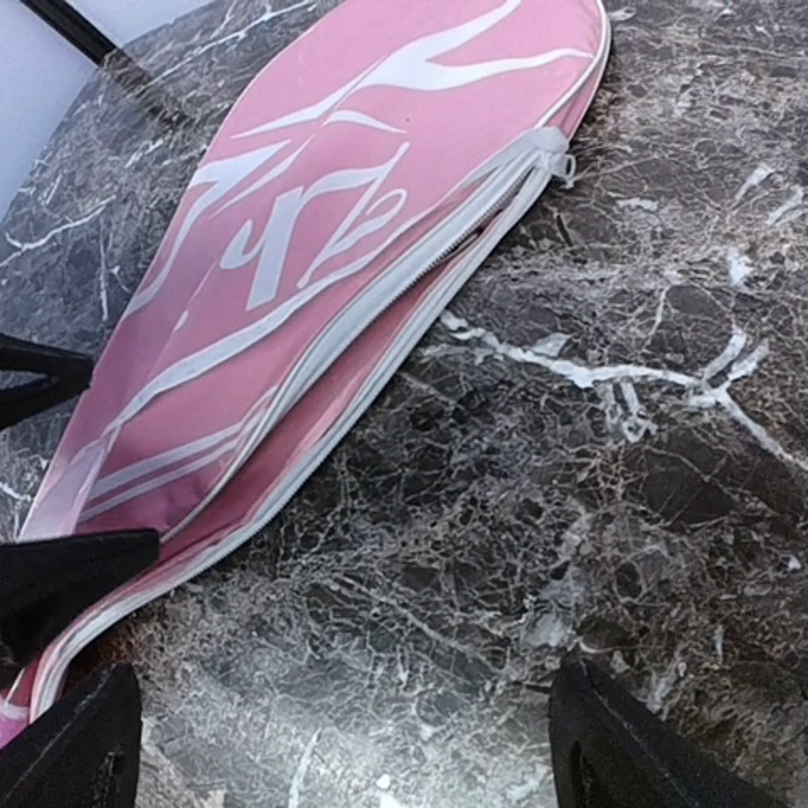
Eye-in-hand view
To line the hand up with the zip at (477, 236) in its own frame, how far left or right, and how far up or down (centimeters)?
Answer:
Right 5.0 cm; up 5.5 cm.
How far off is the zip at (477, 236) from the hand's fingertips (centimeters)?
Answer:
Approximately 17.0 cm.
